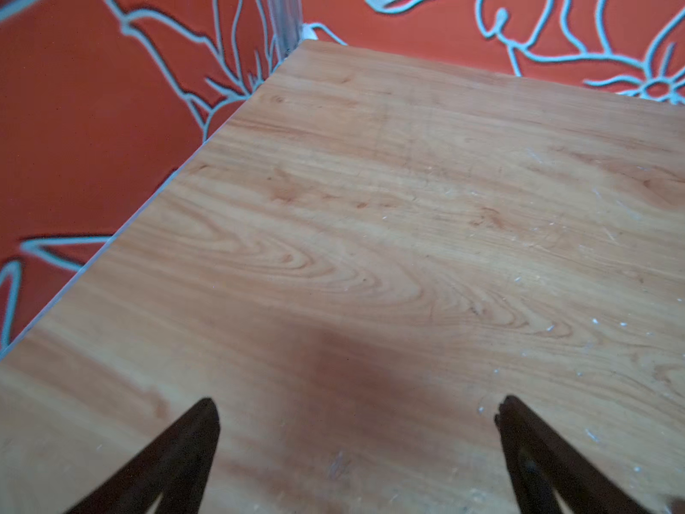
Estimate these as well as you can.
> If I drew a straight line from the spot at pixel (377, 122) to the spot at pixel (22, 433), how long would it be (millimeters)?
352 mm
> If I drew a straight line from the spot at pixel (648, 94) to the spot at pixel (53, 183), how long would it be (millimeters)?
649 mm
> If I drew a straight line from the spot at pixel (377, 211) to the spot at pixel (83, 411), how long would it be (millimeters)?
231 mm
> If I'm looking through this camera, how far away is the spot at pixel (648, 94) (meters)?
0.343 m
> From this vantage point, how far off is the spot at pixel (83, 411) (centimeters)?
17.9 cm
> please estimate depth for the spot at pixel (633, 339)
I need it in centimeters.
18.5 cm
